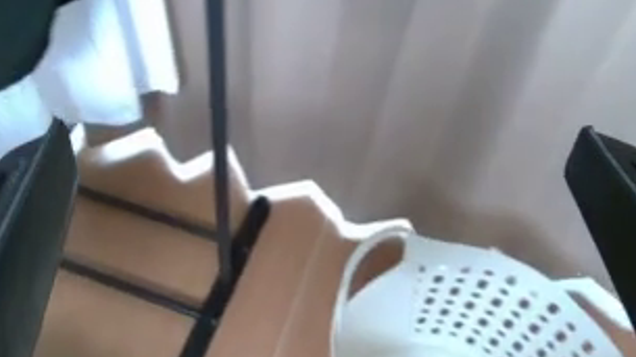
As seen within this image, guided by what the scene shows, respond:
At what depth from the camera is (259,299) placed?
4.047 feet

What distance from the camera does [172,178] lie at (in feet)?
4.397

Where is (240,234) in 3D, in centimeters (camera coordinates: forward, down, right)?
(129.0, 10.8, -15.2)

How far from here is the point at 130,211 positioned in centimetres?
128.6

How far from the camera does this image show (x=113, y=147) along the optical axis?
1360 millimetres

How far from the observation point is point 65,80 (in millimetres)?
1013

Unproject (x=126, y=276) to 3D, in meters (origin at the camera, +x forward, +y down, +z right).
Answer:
(1.222, 0.181, -0.357)

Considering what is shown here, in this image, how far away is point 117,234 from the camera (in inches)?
49.81

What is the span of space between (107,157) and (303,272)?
0.461 m

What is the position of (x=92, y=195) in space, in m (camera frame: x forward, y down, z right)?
(1.294, 0.033, -0.445)

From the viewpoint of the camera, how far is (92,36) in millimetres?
950

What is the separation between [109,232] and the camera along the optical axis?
4.153ft

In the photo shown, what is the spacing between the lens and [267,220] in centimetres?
133.3
